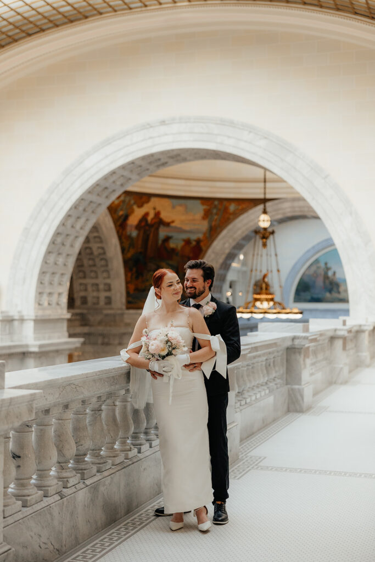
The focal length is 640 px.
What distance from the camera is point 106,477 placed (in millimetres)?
3582

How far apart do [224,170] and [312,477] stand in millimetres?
16165

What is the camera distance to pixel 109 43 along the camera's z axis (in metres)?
12.6

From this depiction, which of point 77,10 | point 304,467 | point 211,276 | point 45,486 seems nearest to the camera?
point 45,486

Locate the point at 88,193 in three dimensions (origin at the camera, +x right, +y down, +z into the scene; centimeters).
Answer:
(-197, -174, 1284)

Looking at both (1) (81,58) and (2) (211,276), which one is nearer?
(2) (211,276)

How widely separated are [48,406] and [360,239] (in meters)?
8.98

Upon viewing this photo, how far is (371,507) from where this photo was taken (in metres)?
3.92

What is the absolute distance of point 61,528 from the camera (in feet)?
10.3

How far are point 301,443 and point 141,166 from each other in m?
8.39

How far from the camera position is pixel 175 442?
3.46 m

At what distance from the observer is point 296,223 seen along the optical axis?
2631 centimetres

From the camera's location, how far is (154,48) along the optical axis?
40.6 ft

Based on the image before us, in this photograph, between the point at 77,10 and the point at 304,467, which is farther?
the point at 77,10

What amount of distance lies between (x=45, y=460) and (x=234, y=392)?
7.62ft

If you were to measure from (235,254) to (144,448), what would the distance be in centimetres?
1837

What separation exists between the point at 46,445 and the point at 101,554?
0.60 metres

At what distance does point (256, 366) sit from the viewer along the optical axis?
6496mm

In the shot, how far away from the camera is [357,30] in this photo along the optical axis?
11117 millimetres

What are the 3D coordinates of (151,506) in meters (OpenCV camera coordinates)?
(-0.22, 1.38, 3.95)

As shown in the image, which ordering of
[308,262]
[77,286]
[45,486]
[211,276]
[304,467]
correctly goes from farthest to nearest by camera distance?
[308,262]
[77,286]
[304,467]
[211,276]
[45,486]

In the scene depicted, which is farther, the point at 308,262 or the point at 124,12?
the point at 308,262

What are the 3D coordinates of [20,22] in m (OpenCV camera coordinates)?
(-3.12, -4.84, 12.05)
